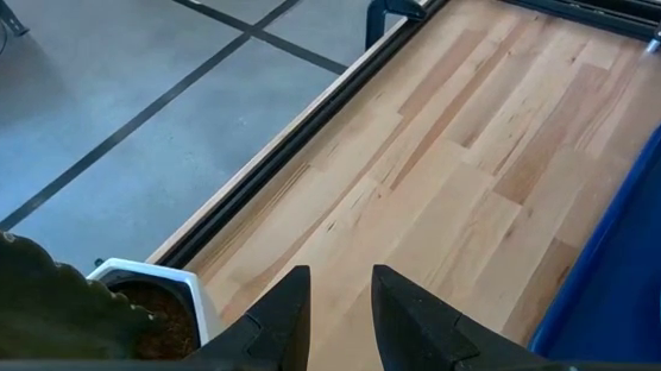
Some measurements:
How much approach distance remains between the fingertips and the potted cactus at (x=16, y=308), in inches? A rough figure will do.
2 in
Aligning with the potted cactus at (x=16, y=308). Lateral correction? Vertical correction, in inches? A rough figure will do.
5 in left, then 2 in down
